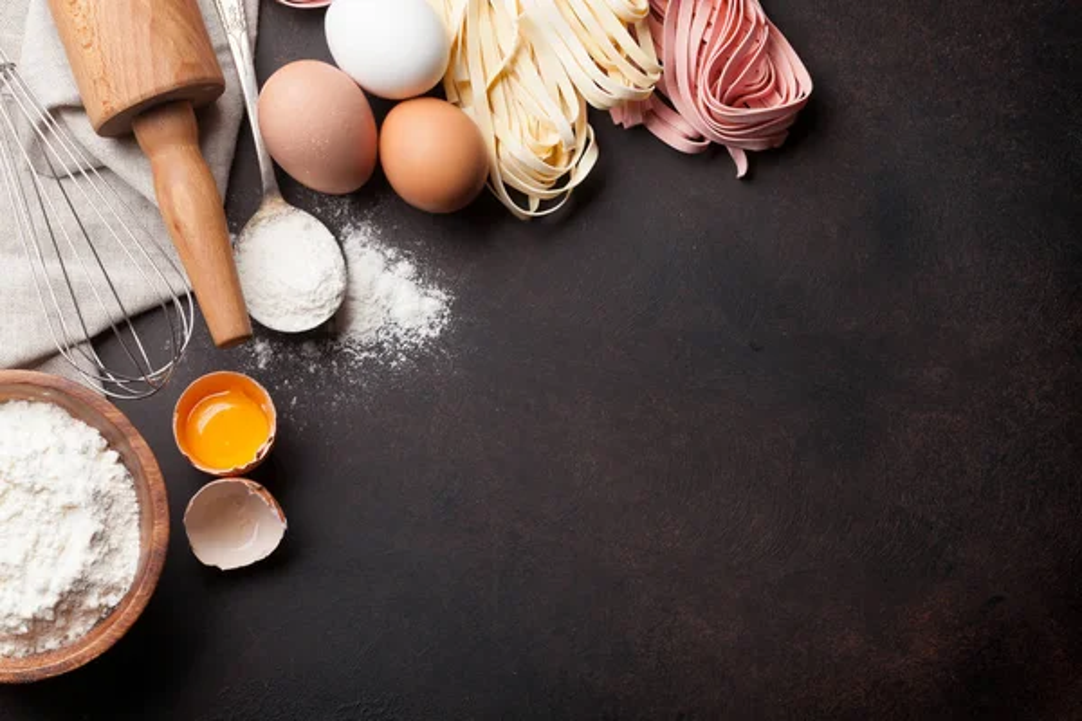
> How long do you think the rolling pin wooden handle at column 195, row 217 is? No need to be exact. Tell me briefly.
10 cm end to end.
> Measure the width of the cracked eggshell at column 233, row 523 from the image. No need to be exact. Tell me briefly.
Probably around 4 cm.
> How broad is the brown egg at column 318, row 127? No need to be exact. Tell me briefly.
Best guess: 5 cm.
